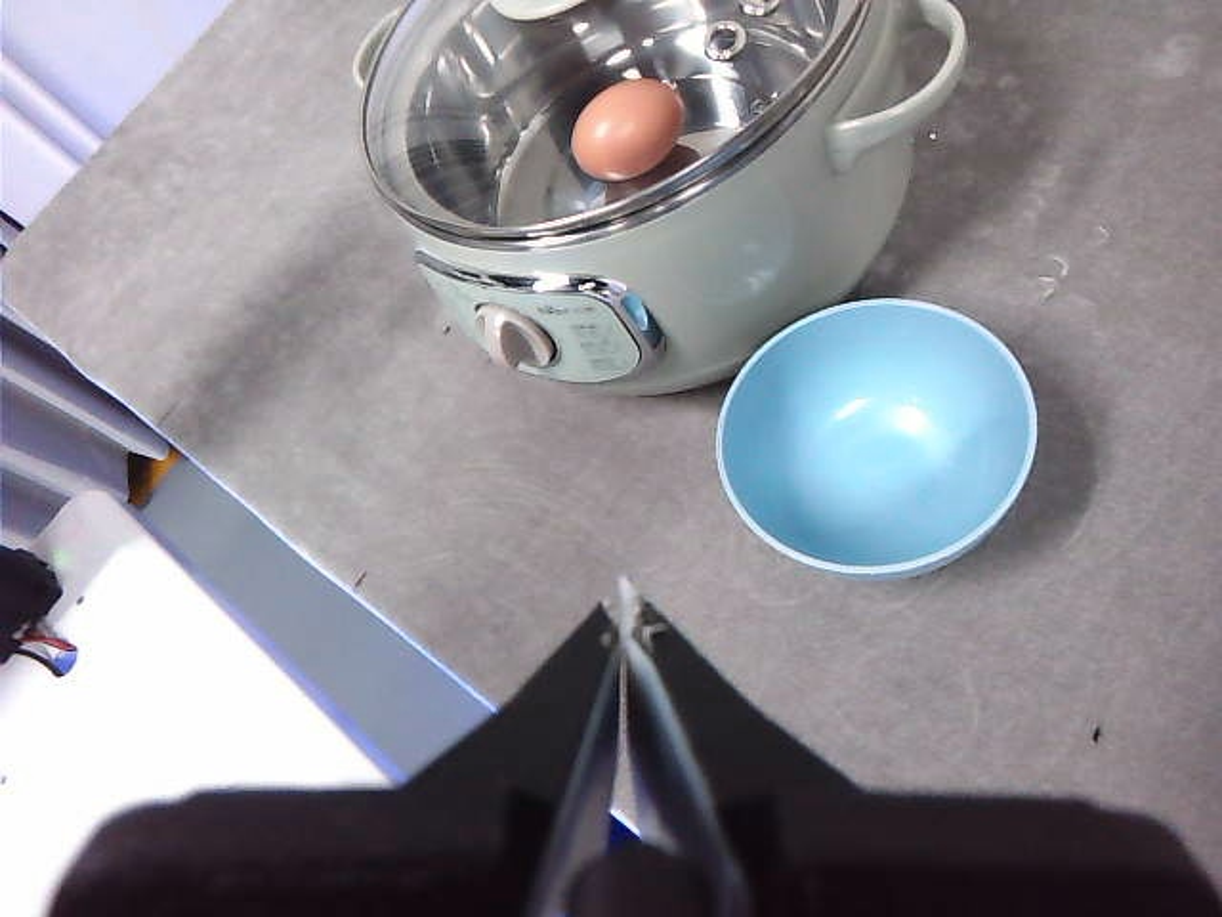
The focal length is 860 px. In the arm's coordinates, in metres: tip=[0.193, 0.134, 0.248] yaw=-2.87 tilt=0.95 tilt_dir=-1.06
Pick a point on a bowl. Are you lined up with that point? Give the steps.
Bowl: at (879, 438)
Going straight down, the gripper lands at: (814, 833)
Offset right in the image ≈ 0.047 m
Offset up in the image ≈ 0.156 m
Image right, in the arm's axes = (cos(yaw), sin(yaw)) = (cos(-2.87), sin(-2.87)) = (-0.963, -0.268)
Image up, in the arm's axes = (-sin(yaw), cos(yaw)) = (0.268, -0.963)
Move = offset right × image right + offset up × image up = 0.047 × (-0.963, -0.268) + 0.156 × (0.268, -0.963) = (-0.003, -0.163) m
Goal = tip + move = (0.193, 0.134) + (-0.003, -0.163) = (0.190, -0.029) m
Distance to move = √((-0.003)² + (-0.163)²) = 0.163 m
Lined up (within 0.02 m)? 0.163 ≥ 0.02, so no
